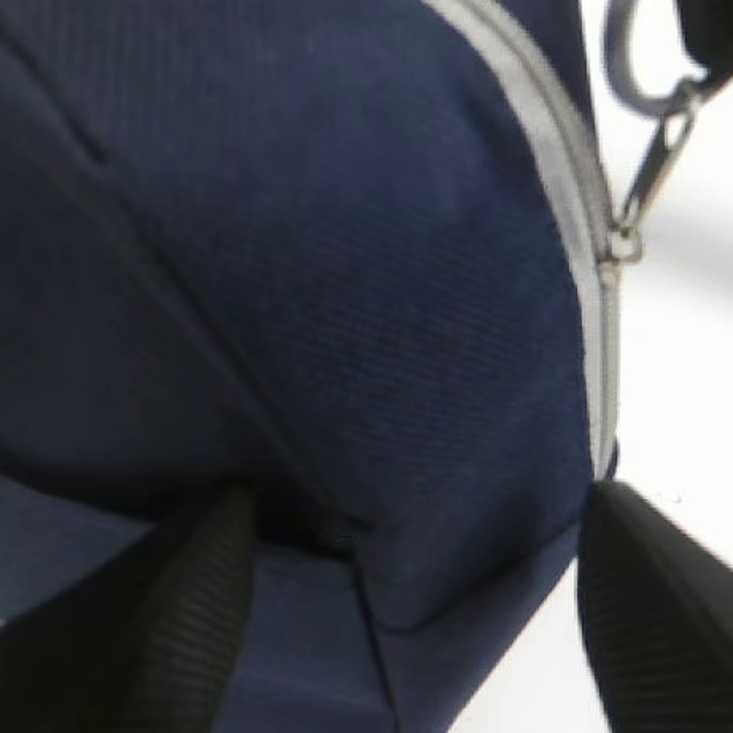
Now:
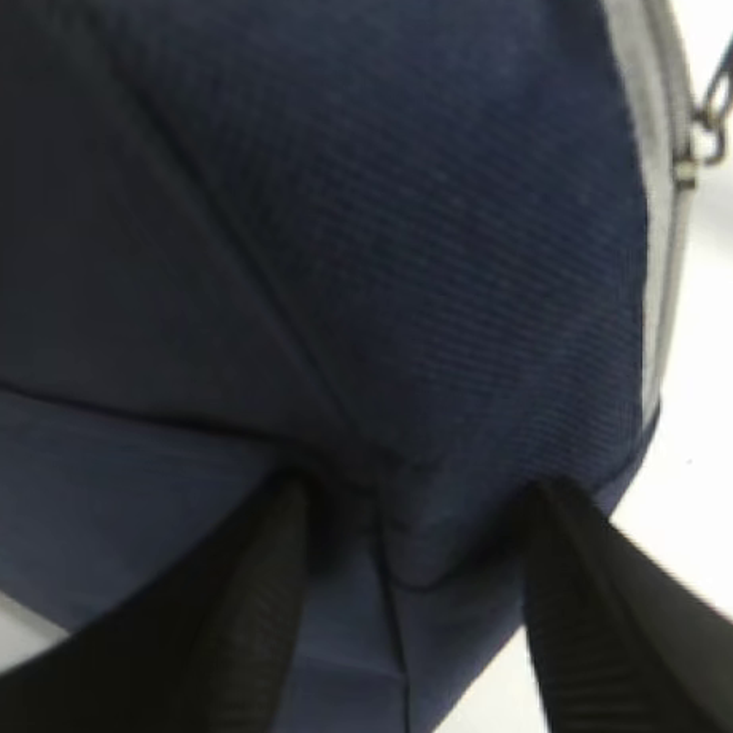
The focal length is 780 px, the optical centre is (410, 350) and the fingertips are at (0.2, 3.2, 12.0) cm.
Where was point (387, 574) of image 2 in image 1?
[371, 621]
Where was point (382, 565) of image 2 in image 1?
[365, 614]
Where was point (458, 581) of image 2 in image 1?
[441, 621]
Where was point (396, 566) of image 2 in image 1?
[379, 613]
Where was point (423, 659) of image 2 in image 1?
[411, 696]
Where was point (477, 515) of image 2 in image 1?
[451, 564]
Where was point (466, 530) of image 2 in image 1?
[442, 578]
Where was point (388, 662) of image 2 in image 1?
[376, 699]
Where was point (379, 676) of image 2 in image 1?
[367, 712]
